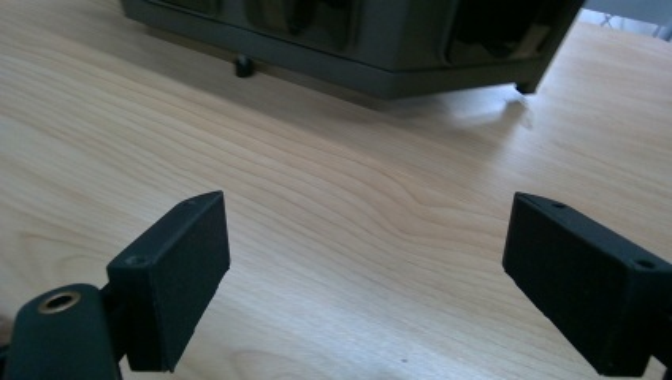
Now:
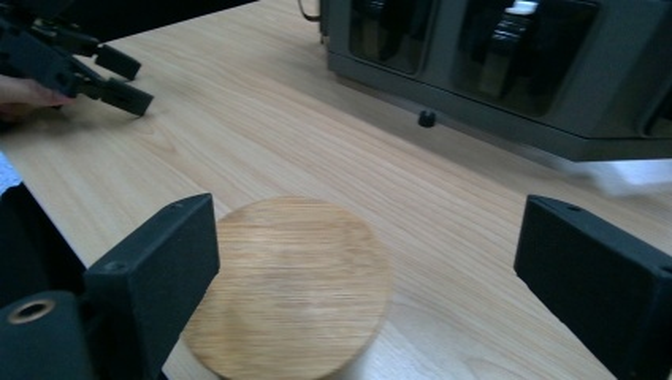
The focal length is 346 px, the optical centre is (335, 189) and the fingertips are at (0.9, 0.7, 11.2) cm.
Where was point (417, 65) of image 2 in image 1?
[210, 2]
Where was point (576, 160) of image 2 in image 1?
[390, 98]
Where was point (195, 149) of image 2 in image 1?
out of view
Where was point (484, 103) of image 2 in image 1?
[289, 42]
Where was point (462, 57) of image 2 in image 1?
out of view
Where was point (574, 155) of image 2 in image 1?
[387, 93]
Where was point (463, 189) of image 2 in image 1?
[273, 145]
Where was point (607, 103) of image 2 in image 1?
[401, 29]
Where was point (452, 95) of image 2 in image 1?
[256, 35]
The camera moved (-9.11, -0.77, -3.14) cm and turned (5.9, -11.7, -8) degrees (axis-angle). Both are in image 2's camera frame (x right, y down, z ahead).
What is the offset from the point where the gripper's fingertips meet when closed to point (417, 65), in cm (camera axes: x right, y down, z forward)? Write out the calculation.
Match in image 1: (210, 2)
Lens distortion: small
Without the rotation = (210, 2) rotated by (-5.9, 11.7, 8) degrees = (311, 43)
Shift in x = 311 - 417 = -106 px
Pixels from centre = 311 - 335 = -24 px
Depth = (focal length * move right - pixels from centre * move ahead) / shift = (346 * (-9.11) - (-24) * (-3.14)) / (-106) = (-3152.06 - 75.36) / (-106) = -3227.42 / (-106) = 30.4 cm
Right of the camera = (x - centre x) * depth / focal length = (417 - 335) * 30.4 / 346 = 7.2 cm
Down from the camera = (y - centre y) * depth / focal length = (65 - 189) * 30.4 / 346 = -10.9 cm
From the fingertips = (right, down, depth) - fingertips = (7.2, -10.9, 30.4) - (0.9, 0.7, 11.2) = (6.3, -11.6, 19.2) cm
Between the fingers? no
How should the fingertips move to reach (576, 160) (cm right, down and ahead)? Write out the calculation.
Match in image 1: (390, 98)
Lens distortion: small
Without the rotation = (390, 98) rotated by (-5.9, 11.7, 8) degrees = (474, 145)
Shift in x = 474 - 576 = -102 px
Pixels from centre = 474 - 335 = 139 px
Depth = (focal length * move right - pixels from centre * move ahead) / shift = (346 * (-9.11) - 139 * (-3.14)) / (-102) = (-3152.06 - (-436.46)) / (-102) = -2715.6 / (-102) = 26.6 cm
Right of the camera ~ 18.7 cm
Down from the camera ~ -2.2 cm
From the fingertips = (right, down, depth) - fingertips = (18.7, -2.2, 26.6) - (0.9, 0.7, 11.2) = (17.8, -2.9, 15.4) cm
Between the fingers? no
